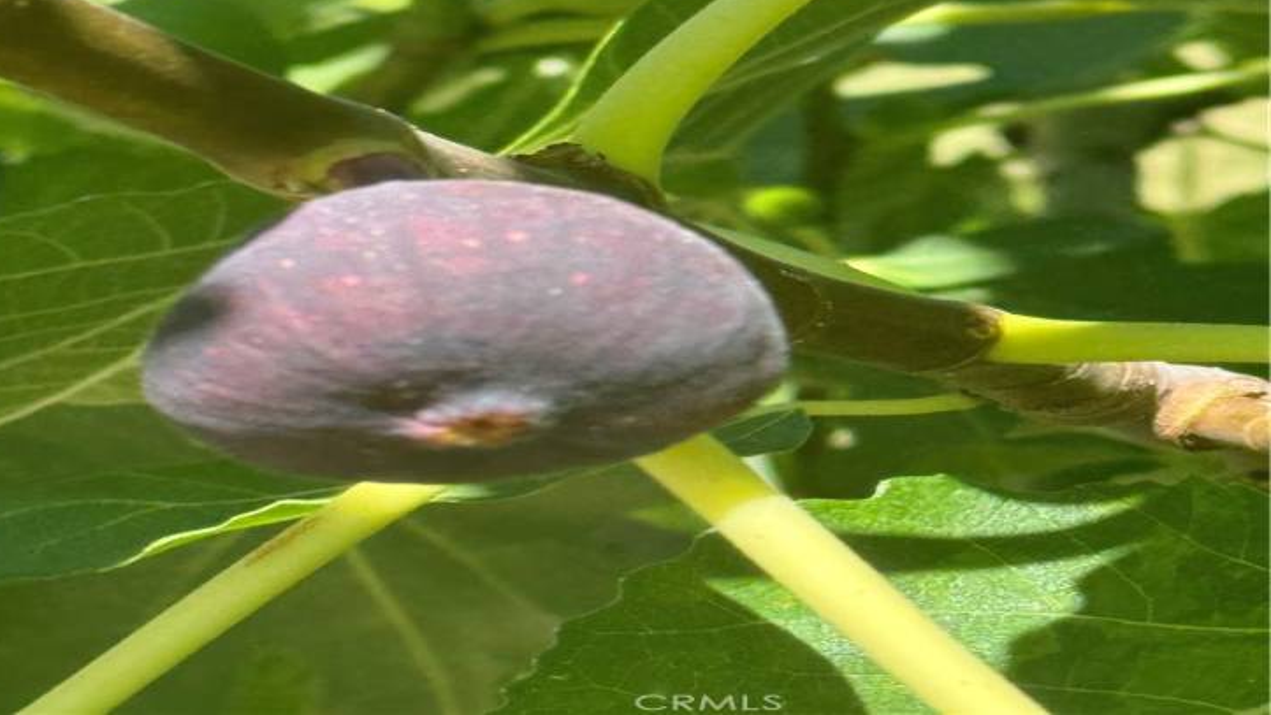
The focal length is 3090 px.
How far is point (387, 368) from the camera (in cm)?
21.4
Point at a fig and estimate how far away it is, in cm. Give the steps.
Position in the image: (464, 338)
Opposite edges: (148, 348), (776, 322)
Apparent span = sqrt((776 - 148)^2 + (348 - 322)^2) = 629 px
Actual span ≈ 4.4 cm
Distance from the camera = focal length * actual span / apparent span = 3090 * 4.4 / 629 = 21.6 cm
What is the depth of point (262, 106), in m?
0.227
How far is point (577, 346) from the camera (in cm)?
21.4
